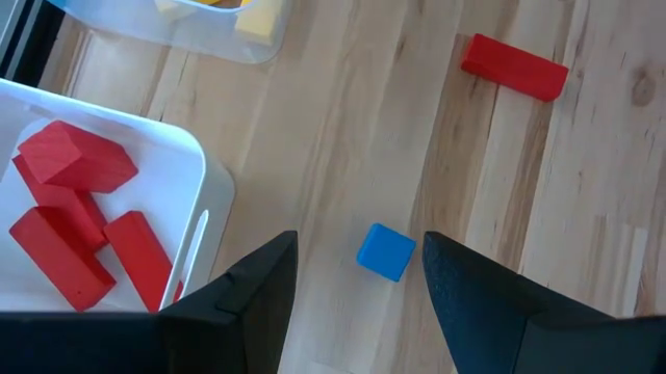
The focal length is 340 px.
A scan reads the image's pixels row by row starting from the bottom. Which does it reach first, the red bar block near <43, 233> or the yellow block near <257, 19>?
The red bar block.
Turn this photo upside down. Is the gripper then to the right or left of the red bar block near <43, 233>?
Left.
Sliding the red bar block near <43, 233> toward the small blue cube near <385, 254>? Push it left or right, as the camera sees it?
Right.
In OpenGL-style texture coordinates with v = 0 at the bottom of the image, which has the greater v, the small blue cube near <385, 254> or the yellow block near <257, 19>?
The yellow block.
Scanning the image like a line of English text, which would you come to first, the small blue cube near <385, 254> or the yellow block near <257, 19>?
The yellow block.
